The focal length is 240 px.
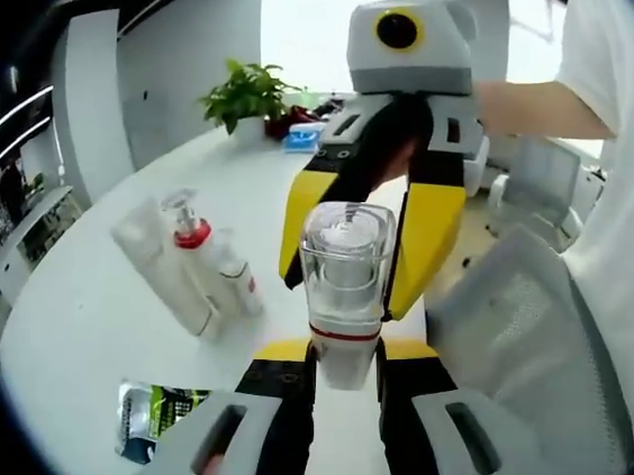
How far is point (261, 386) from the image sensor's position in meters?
0.070

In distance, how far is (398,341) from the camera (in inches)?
3.75

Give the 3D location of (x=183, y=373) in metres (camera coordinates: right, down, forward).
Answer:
(-0.165, 0.162, 0.220)

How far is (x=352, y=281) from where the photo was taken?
0.068 metres

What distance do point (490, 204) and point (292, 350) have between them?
131.9 cm

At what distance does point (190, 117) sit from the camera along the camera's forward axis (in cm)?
220.1

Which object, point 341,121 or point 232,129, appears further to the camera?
point 232,129

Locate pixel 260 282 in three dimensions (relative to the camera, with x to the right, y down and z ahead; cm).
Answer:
(-8.3, 6.5, 33.6)

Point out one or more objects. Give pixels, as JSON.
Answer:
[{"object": "table", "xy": [90, 330]}, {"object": "clear bottle", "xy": [343, 285]}]

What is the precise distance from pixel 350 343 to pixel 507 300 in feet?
0.660

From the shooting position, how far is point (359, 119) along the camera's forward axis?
0.118m

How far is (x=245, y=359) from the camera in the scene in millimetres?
241

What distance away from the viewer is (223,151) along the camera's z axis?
0.910 meters

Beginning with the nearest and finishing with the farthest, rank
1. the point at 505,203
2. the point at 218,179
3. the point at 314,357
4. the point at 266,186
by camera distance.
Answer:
the point at 314,357 < the point at 266,186 < the point at 218,179 < the point at 505,203

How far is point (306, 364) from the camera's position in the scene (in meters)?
0.085

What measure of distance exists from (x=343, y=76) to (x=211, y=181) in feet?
5.939

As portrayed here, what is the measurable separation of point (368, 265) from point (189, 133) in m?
3.004

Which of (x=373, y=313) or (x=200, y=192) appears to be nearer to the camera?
(x=373, y=313)
